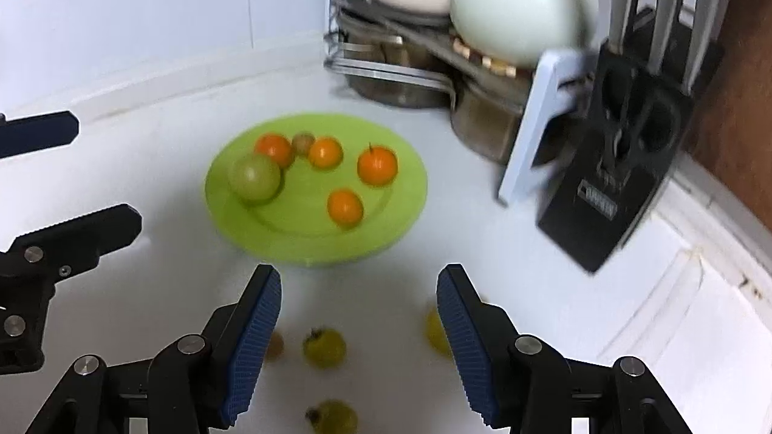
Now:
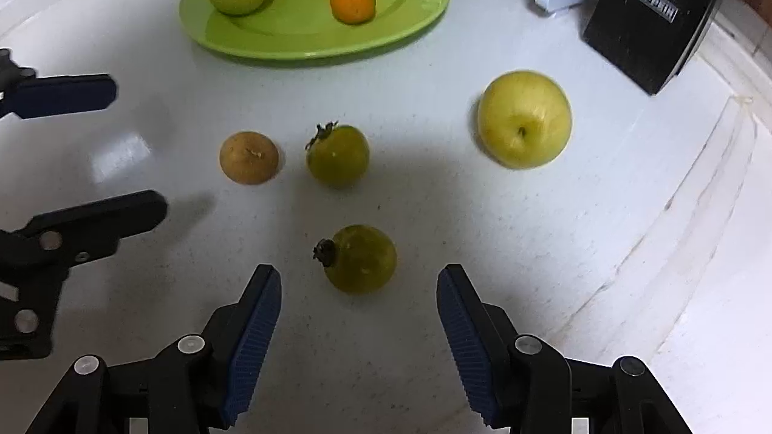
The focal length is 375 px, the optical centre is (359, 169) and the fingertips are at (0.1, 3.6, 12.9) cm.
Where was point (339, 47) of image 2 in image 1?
[333, 255]
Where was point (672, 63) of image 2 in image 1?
[612, 245]
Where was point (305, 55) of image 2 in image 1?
[306, 262]
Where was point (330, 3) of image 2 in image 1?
[327, 209]
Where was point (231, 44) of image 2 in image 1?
[247, 237]
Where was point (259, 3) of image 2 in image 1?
[270, 195]
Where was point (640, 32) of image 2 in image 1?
[585, 223]
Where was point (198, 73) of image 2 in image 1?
[220, 254]
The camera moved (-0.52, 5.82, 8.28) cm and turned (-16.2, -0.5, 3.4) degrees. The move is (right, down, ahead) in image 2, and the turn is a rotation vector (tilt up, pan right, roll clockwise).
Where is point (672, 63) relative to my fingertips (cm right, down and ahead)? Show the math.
Same point in image 1: (612, 245)
Lens distortion: too large to triangulate
Depth by eye ~ 19.8 cm
Right of the camera ~ 23.4 cm
Down from the camera ~ -7.9 cm
From the fingertips = (right, down, depth) - fingertips = (23.4, -7.9, 19.8) - (0.1, 3.6, 12.9) = (23.3, -11.5, 6.9) cm
Between the fingers? no
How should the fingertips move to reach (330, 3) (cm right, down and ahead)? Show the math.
Same point in image 1: (327, 209)
Lens distortion: too large to triangulate
Depth by eye ~ 24.9 cm
Right of the camera ~ -2.1 cm
Down from the camera ~ -11.9 cm
From the fingertips = (right, down, depth) - fingertips = (-2.1, -11.9, 24.9) - (0.1, 3.6, 12.9) = (-2.2, -15.5, 12.0) cm
Between the fingers? no
